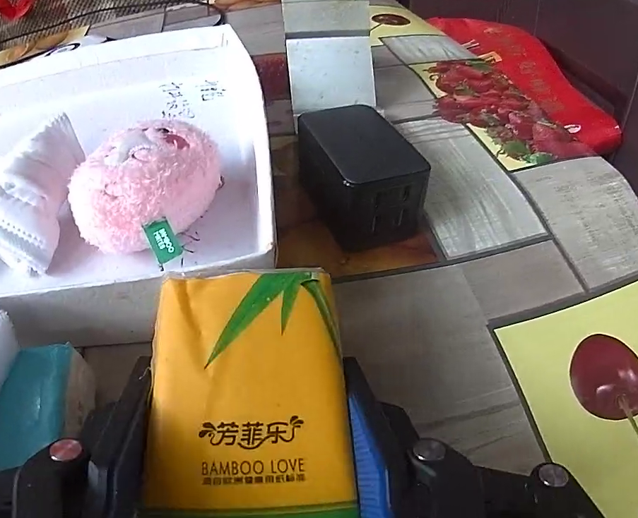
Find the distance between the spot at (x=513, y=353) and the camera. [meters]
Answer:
0.150m
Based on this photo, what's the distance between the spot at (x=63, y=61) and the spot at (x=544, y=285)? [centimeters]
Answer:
35.2cm
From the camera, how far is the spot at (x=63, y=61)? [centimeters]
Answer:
27.3cm
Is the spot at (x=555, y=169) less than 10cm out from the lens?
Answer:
no
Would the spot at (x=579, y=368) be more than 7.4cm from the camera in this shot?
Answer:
yes
